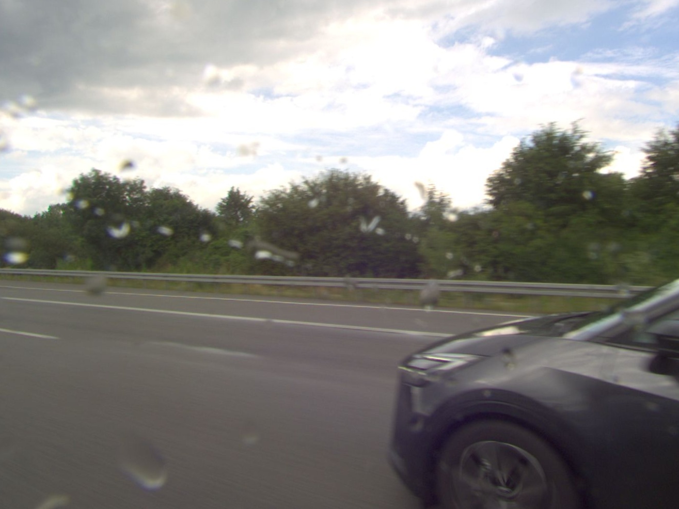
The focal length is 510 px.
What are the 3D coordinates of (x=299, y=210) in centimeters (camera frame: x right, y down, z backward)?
(-245, -263, -3159)

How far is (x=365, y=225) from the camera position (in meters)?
30.8

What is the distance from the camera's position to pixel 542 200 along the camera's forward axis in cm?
2803

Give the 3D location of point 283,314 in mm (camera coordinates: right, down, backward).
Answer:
(-1411, 1464, -13015)

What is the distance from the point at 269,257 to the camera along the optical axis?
3524 cm

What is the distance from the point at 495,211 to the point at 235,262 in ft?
63.9

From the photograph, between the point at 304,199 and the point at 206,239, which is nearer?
the point at 304,199

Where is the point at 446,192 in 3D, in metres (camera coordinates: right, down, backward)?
(6.72, -3.73, -31.31)

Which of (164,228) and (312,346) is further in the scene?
(164,228)

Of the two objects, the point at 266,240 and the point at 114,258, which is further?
the point at 114,258

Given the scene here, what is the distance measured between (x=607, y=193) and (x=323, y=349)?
87.5 ft

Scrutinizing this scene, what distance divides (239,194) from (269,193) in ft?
97.1

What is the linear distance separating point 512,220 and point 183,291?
56.2 ft

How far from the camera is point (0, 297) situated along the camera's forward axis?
19339 millimetres

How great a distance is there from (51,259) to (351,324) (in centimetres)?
5360

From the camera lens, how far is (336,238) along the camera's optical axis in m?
32.4

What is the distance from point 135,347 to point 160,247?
38.9 metres

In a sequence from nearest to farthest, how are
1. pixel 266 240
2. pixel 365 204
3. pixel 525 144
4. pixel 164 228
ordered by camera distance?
1. pixel 525 144
2. pixel 365 204
3. pixel 266 240
4. pixel 164 228

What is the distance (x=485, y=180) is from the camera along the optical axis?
3029 centimetres

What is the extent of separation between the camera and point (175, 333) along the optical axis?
33.6ft

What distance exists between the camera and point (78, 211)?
45241 mm

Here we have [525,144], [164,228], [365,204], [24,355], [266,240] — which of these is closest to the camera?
[24,355]

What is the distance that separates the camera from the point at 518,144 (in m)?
31.2
